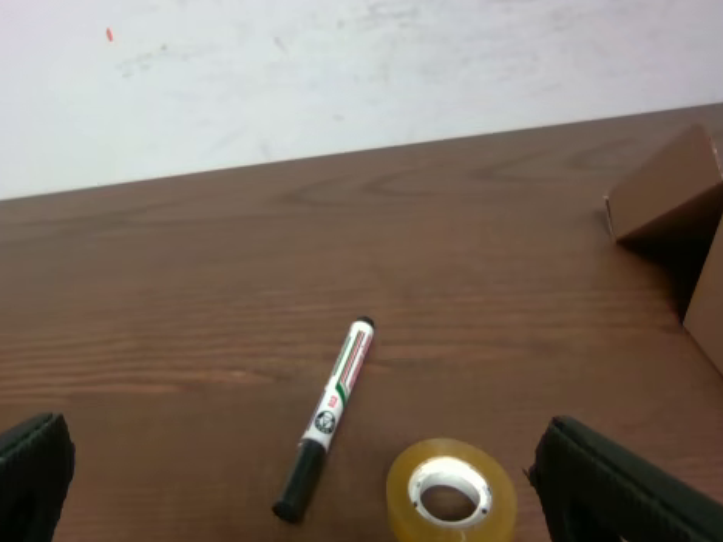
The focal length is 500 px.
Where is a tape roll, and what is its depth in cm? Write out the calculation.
Location: (447, 464)
Edges: (386, 491), (513, 491)
Size in the image = 513 - 386 = 127 px
True size ~ 5.4 cm
Distance = focal length * true size / size in the image = 500 * 5.4 / 127 = 21.3 cm
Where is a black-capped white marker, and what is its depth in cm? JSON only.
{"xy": [314, 445], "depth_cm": 25.8}
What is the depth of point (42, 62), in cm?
54.4
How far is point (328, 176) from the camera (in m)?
0.556
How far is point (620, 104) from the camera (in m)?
0.564
